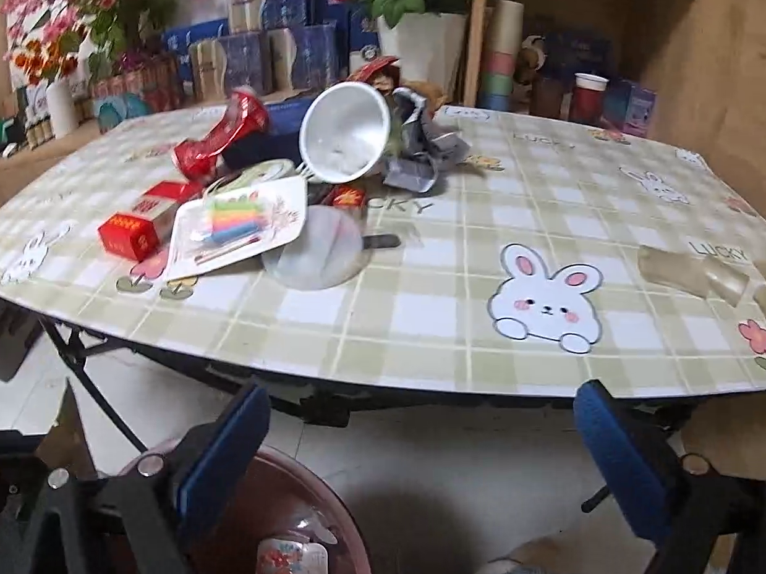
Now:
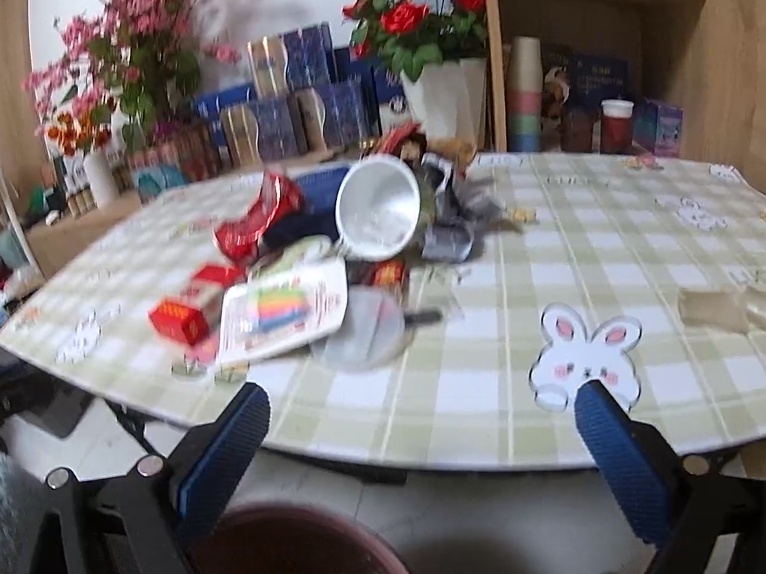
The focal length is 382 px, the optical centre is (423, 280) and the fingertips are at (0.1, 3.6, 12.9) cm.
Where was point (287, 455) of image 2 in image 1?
[231, 372]
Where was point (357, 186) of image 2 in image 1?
[325, 111]
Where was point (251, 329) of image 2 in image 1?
[203, 240]
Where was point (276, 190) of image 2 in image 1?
[242, 109]
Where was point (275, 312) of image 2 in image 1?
[229, 225]
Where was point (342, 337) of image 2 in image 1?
[298, 251]
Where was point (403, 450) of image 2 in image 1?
[355, 369]
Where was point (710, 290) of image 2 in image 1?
[670, 252]
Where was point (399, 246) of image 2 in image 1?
[362, 171]
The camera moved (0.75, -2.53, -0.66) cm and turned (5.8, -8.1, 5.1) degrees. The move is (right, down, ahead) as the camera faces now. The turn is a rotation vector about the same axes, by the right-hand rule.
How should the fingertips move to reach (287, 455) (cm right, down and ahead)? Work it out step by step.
Match in image 1: (231, 372)
Lens distortion: too large to triangulate
Depth by eye ≈ 19.2 cm
Right of the camera ≈ -7.8 cm
Down from the camera ≈ 10.0 cm
Offset = (right, down, depth) - fingertips = (-7.8, 10.0, 19.2) - (0.1, 3.6, 12.9) = (-7.9, 6.4, 6.3) cm
Is that point where the fingertips would close? no
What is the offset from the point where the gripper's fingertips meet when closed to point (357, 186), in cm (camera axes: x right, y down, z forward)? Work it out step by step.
Match in image 1: (325, 111)
Lens distortion: too large to triangulate
Depth by eye ≈ 33.5 cm
Right of the camera ≈ -6.1 cm
Down from the camera ≈ -8.6 cm
Offset = (right, down, depth) - fingertips = (-6.1, -8.6, 33.5) - (0.1, 3.6, 12.9) = (-6.2, -12.2, 20.6) cm
Is that point where the fingertips would close? no
